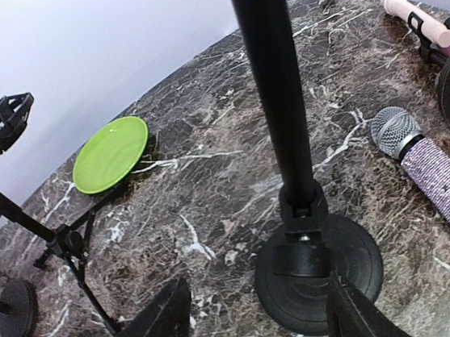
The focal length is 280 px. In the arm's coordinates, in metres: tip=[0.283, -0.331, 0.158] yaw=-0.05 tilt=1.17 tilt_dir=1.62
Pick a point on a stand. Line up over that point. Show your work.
Stand: pixel (315, 243)
Spot straight below the gripper: (297, 322)
Offset right in the picture ≈ 0.023 m
Offset up in the picture ≈ 0.017 m
Picture right, in the arm's axes = (cos(yaw), sin(yaw)) = (cos(-0.05), sin(-0.05)) = (0.999, -0.050)
Picture up, in the arm's axes = (-sin(yaw), cos(yaw)) = (0.050, 0.999)
Move = offset right × picture right + offset up × picture up = 0.023 × (0.999, -0.050) + 0.017 × (0.050, 0.999) = (0.024, 0.016) m
Goal = tip + move = (0.283, -0.331) + (0.024, 0.016) = (0.307, -0.315) m
Distance to move = √(0.024² + 0.016²) = 0.029 m
Already lined up (within 0.02 m)? 0.029 ≥ 0.02, so no
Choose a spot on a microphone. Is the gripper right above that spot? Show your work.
Microphone: pixel (433, 171)
Spot straight below the gripper: (297, 322)
Offset right in the picture ≈ 0.136 m
Offset up in the picture ≈ 0.100 m
Picture right, in the arm's axes = (cos(yaw), sin(yaw)) = (cos(-0.05), sin(-0.05)) = (0.999, -0.050)
Picture up, in the arm's axes = (-sin(yaw), cos(yaw)) = (0.050, 0.999)
Move = offset right × picture right + offset up × picture up = 0.136 × (0.999, -0.050) + 0.100 × (0.050, 0.999) = (0.141, 0.093) m
Goal = tip + move = (0.283, -0.331) + (0.141, 0.093) = (0.424, -0.238) m
Distance to move = √(0.141² + 0.093²) = 0.169 m
Lined up (within 0.02 m)? 0.169 ≥ 0.02, so no
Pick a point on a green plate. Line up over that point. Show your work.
Green plate: pixel (111, 153)
Spot straight below the gripper: (297, 322)
Offset right in the picture ≈ -0.271 m
Offset up in the picture ≈ 0.242 m
Picture right, in the arm's axes = (cos(yaw), sin(yaw)) = (cos(-0.05), sin(-0.05)) = (0.999, -0.050)
Picture up, in the arm's axes = (-sin(yaw), cos(yaw)) = (0.050, 0.999)
Move = offset right × picture right + offset up × picture up = -0.271 × (0.999, -0.050) + 0.242 × (0.050, 0.999) = (-0.259, 0.255) m
Goal = tip + move = (0.283, -0.331) + (-0.259, 0.255) = (0.024, -0.076) m
Distance to move = √((-0.259)² + 0.255²) = 0.363 m
Already lined up (within 0.02 m)? 0.363 ≥ 0.02, so no
